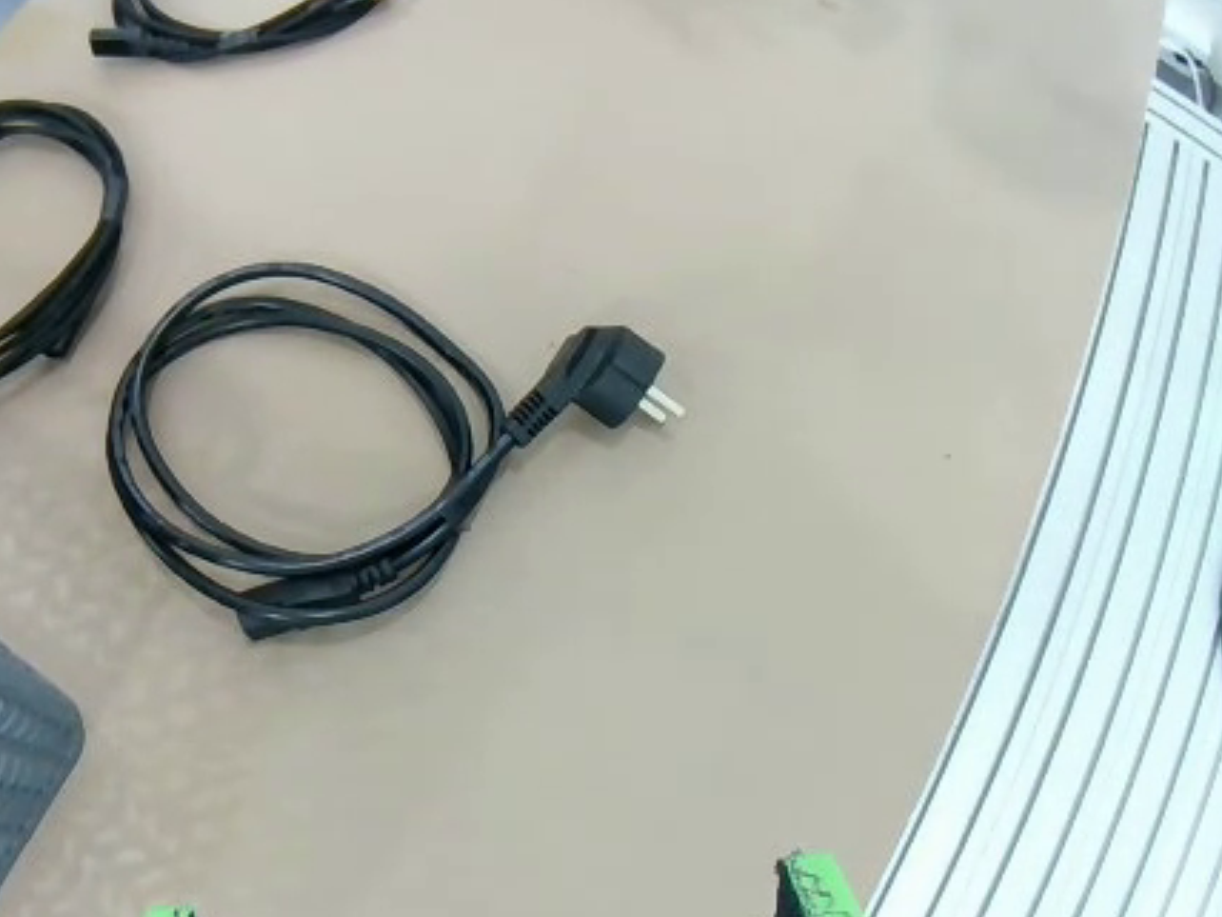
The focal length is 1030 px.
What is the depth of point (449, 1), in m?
0.479
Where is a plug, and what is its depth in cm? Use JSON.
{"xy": [603, 369], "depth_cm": 38.9}
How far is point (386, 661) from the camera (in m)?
0.393
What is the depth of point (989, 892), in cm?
50.6
